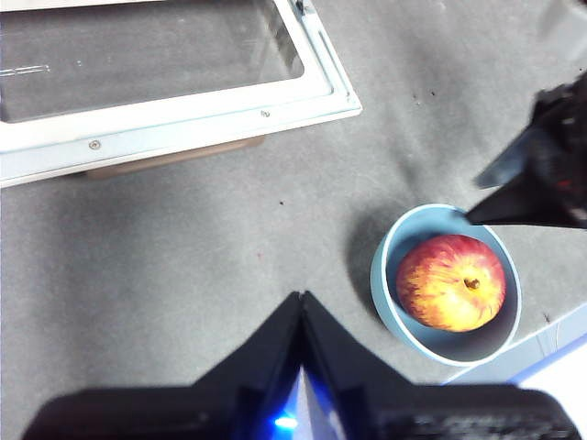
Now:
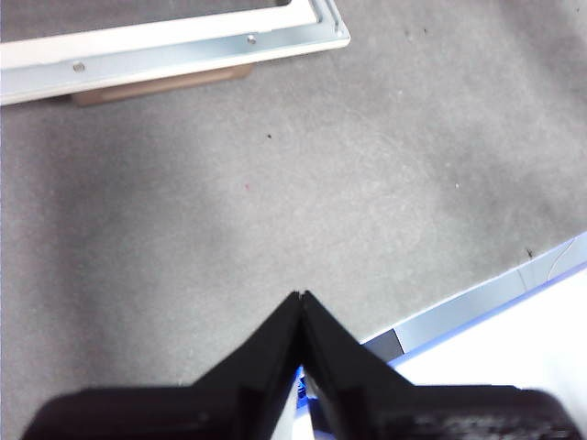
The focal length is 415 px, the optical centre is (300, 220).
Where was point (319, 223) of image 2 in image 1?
[332, 291]
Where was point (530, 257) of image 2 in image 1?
[547, 322]
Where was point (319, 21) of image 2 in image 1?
[331, 92]
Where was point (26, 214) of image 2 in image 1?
[35, 291]
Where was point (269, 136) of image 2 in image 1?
[281, 202]
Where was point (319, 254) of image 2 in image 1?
hidden
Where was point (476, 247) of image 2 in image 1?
hidden
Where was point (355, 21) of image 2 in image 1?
[364, 87]
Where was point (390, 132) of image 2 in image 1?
[401, 195]
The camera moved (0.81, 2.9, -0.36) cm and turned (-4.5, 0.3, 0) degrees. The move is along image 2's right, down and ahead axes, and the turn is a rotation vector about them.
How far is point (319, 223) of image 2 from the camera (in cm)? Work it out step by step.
Match in image 1: (332, 291)
Lens distortion: small
With the camera's turn undone = (332, 291) rotated by (4.5, -0.3, 0) degrees = (329, 258)
Disparity in y = 258 - 223 = 35 px
Pixels from centre = 258 - 220 = 38 px
Depth = (focal length * move down - pixels from centre * move ahead) / disparity = (415 * 2.9 - 38 * (-0.36)) / 35 = (1203.5 - (-13.68)) / 35 = 1217.18 / 35 = 34.8 cm
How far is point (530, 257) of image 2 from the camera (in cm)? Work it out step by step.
Match in image 1: (547, 322)
Lens distortion: small
With the camera's turn undone = (547, 322) rotated by (4.5, -0.3, 0) degrees = (540, 288)
Disparity in y = 288 - 257 = 31 px
Pixels from centre = 288 - 220 = 68 px
Depth = (focal length * move down - pixels from centre * move ahead) / disparity = (415 * 2.9 - 68 * (-0.36)) / 31 = (1203.5 - (-24.48)) / 31 = 1227.98 / 31 = 39.6 cm
